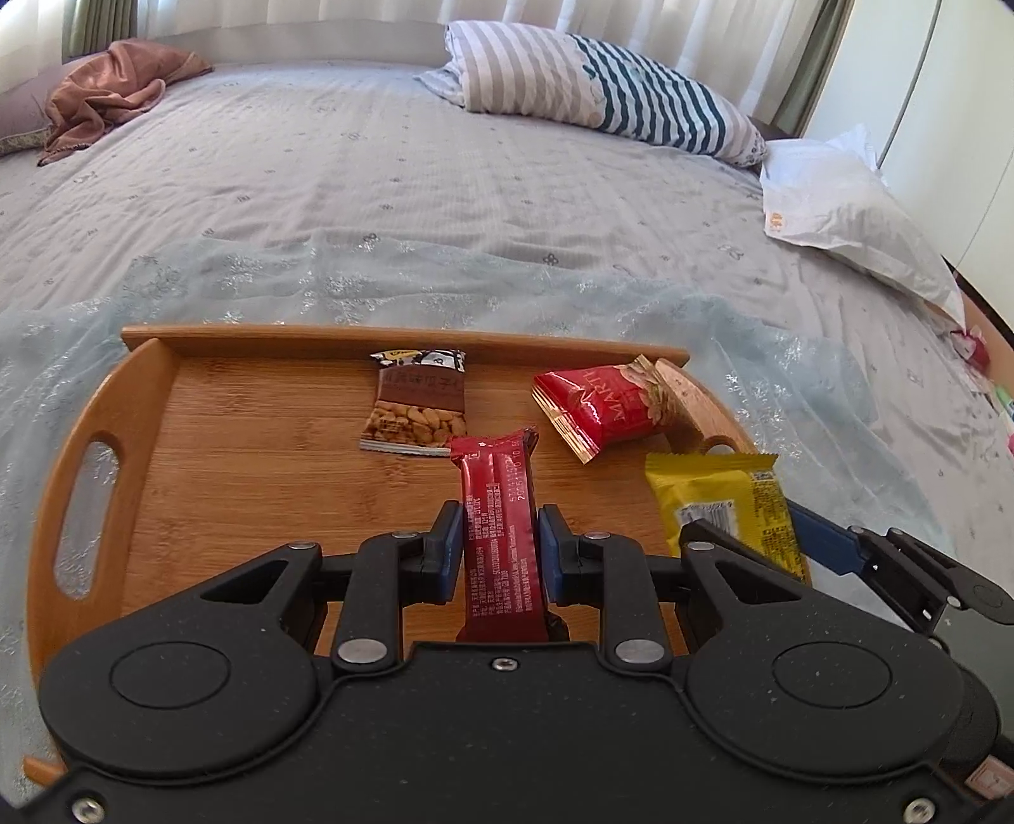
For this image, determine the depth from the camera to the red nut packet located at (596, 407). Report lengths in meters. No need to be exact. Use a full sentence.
Along the camera's viewing axis, the red nut packet located at (596, 407) is 0.24 meters out.
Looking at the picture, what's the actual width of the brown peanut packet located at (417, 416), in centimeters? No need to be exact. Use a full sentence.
Width-wise, the brown peanut packet located at (417, 416) comes in at 5 centimeters.
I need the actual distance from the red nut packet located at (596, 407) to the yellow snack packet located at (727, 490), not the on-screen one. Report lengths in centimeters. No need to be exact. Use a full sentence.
distance from the red nut packet located at (596, 407) to the yellow snack packet located at (727, 490) is roughly 8 centimeters
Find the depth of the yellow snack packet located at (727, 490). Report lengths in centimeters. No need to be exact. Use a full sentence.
In this image, the depth of the yellow snack packet located at (727, 490) is roughly 19 centimeters.
